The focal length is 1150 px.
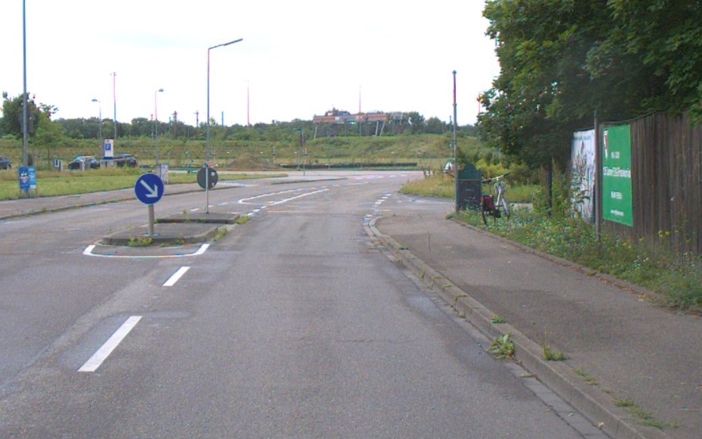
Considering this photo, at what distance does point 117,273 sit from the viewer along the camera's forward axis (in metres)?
16.5

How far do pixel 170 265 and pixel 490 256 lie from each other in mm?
4960

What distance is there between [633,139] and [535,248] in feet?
7.43

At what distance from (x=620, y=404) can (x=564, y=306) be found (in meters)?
4.66

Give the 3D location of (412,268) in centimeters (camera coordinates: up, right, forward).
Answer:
(-71, 94, 1762)

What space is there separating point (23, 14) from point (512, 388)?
4045 cm

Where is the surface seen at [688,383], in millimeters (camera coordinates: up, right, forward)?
(-1020, 2210, 7715)

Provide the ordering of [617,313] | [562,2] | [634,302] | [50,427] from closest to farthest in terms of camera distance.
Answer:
[50,427] < [617,313] < [634,302] < [562,2]

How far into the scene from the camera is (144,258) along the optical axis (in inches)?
760

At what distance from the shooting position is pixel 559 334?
9.93m

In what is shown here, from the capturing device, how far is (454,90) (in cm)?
2856

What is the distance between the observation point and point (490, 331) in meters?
10.8

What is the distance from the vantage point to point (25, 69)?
45106 mm

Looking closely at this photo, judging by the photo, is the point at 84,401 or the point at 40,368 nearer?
the point at 84,401

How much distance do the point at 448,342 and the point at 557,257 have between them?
7.07 metres

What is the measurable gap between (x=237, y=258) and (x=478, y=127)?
7.13 metres

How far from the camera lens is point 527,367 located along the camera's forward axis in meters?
9.04

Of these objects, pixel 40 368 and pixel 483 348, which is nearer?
pixel 40 368

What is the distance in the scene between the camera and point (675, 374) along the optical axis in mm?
7979

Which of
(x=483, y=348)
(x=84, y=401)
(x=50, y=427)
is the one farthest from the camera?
(x=483, y=348)

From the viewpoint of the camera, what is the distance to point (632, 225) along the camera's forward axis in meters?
18.1

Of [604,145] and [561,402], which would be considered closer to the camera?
[561,402]

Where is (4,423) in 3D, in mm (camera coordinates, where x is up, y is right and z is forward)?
(-1157, -2061, 6821)
